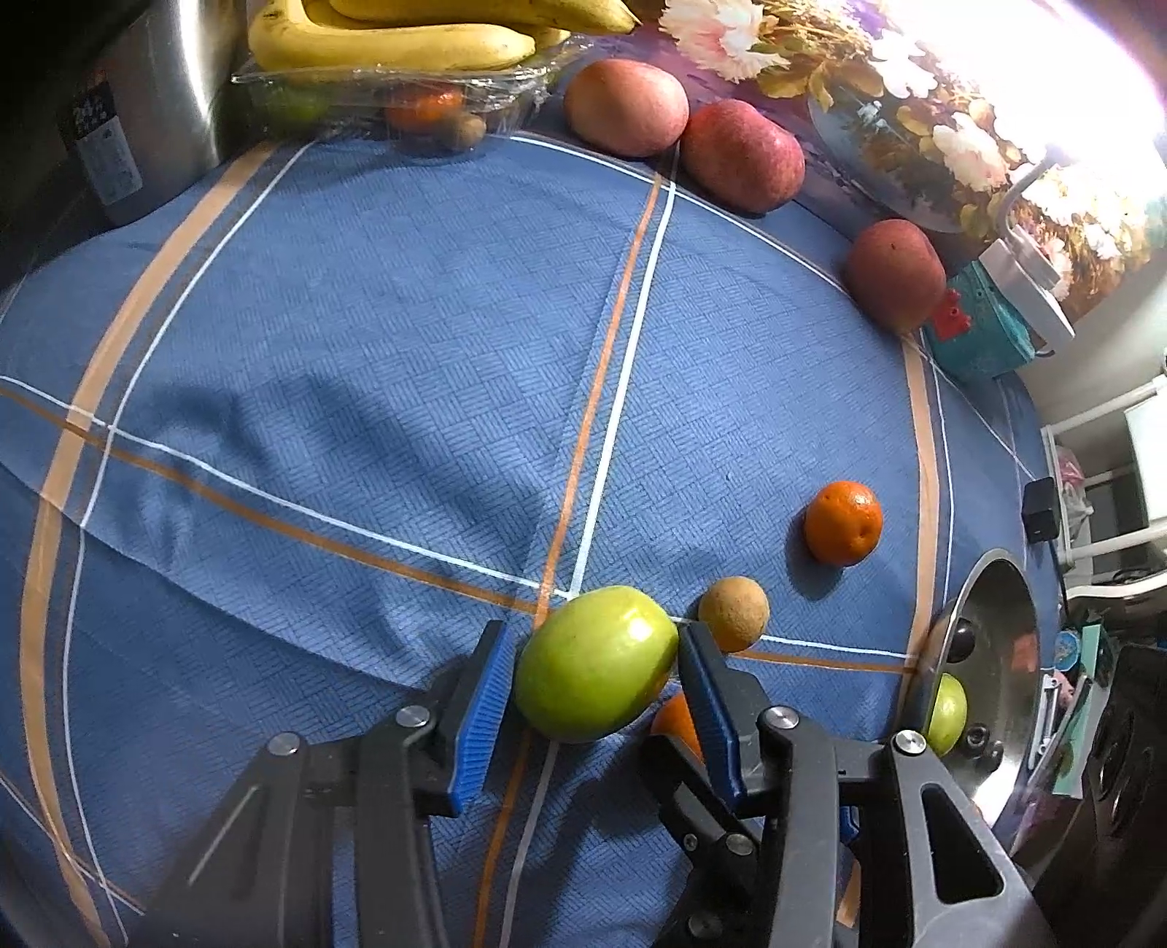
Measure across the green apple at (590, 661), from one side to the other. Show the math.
Real size ≈ 3.7 cm
Edges: (545, 620), (644, 709)
Size in the image = sqrt((644 - 545)^2 + (709 - 620)^2) = 133 px
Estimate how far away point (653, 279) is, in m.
0.185
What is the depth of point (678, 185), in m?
0.210
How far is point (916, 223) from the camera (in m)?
0.231
